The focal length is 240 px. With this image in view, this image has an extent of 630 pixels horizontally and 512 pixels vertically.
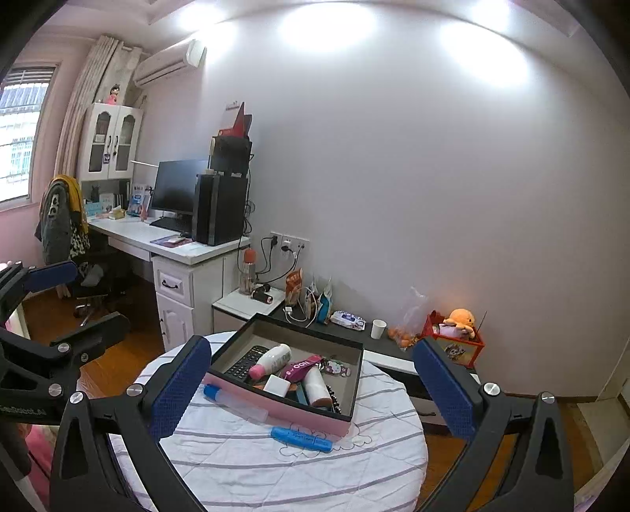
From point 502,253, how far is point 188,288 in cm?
162.2

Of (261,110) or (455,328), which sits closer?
(455,328)

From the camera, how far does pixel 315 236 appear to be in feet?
4.43

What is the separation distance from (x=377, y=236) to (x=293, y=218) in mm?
481

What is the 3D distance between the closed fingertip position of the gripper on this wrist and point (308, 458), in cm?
31.2

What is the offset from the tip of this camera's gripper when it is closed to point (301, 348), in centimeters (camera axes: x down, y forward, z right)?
(15.6, 44.8, -2.3)

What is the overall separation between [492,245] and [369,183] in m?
0.75

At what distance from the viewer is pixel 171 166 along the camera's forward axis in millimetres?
1367

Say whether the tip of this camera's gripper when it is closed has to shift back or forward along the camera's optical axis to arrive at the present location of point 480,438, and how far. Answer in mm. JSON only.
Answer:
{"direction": "back", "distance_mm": 87}

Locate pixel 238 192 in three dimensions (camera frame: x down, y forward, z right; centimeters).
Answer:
(-42.8, 125.6, -40.1)

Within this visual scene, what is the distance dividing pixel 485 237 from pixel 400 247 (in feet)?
1.60

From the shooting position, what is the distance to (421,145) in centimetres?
104.4

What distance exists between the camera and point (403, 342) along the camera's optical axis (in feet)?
3.87

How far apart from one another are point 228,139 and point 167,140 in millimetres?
932

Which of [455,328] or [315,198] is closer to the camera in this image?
[455,328]

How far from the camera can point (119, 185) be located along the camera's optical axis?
1713 millimetres

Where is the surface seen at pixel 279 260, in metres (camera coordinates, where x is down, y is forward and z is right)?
(-0.058, 1.437, -0.183)

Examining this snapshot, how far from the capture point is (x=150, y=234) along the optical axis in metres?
1.24

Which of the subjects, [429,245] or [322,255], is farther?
[322,255]

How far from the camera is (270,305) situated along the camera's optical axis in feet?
4.31

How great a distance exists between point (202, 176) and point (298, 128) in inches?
23.50

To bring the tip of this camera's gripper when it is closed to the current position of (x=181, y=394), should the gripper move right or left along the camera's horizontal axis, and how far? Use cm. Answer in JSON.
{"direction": "left", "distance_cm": 5.1}

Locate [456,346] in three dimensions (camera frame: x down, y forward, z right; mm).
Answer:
(388, 1024, 735)

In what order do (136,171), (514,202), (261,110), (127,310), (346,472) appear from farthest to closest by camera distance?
(136,171) → (127,310) → (261,110) → (514,202) → (346,472)

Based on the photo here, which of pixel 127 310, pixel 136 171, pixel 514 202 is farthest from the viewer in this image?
pixel 136 171

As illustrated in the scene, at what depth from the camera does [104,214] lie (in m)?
1.49

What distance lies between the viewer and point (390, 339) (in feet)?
4.05
